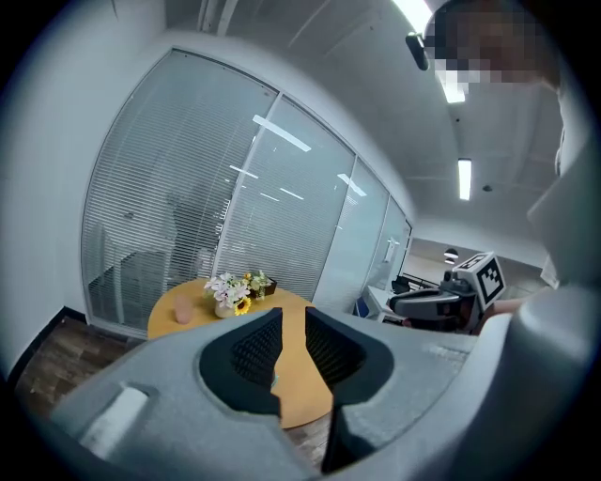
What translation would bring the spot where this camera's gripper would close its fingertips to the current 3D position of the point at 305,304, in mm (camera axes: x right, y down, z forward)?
(46, 441, 897)

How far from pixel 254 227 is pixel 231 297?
66.6cm

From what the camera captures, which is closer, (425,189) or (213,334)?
(213,334)

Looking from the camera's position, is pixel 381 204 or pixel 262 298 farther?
pixel 381 204

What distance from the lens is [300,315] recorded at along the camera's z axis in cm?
83.4

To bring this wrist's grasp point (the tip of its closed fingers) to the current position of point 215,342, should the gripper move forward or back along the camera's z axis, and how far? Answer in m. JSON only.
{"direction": "back", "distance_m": 0.051}

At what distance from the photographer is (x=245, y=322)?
0.083 metres

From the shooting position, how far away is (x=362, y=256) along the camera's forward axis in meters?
2.084

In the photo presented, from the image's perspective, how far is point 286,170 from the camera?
3.832 ft

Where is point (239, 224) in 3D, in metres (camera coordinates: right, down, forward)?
(-0.453, -0.117, 1.048)

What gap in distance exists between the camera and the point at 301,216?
133.7cm

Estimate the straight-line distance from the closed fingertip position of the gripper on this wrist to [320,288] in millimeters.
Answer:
1688

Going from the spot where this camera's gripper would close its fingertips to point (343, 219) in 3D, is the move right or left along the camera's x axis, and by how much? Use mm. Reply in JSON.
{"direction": "right", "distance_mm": 534}

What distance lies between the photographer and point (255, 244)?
114.8cm

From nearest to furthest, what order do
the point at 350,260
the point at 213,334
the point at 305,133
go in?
the point at 213,334 → the point at 305,133 → the point at 350,260

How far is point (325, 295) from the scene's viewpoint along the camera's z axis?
1.756 metres

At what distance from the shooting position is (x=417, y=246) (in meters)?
3.636

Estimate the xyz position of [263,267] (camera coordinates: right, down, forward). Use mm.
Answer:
(-310, 249, 1222)

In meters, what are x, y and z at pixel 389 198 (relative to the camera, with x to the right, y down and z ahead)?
(1.653, -0.739, 2.275)

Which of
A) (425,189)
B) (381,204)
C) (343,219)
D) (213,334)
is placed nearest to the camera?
(213,334)

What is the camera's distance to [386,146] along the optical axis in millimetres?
2034

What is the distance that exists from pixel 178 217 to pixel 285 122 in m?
1.171

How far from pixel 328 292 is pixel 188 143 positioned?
6.833ft

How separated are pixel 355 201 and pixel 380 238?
103.7 cm

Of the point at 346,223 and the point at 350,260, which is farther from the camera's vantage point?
the point at 350,260

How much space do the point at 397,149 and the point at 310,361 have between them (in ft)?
11.285

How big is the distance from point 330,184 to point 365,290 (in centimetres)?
193.1
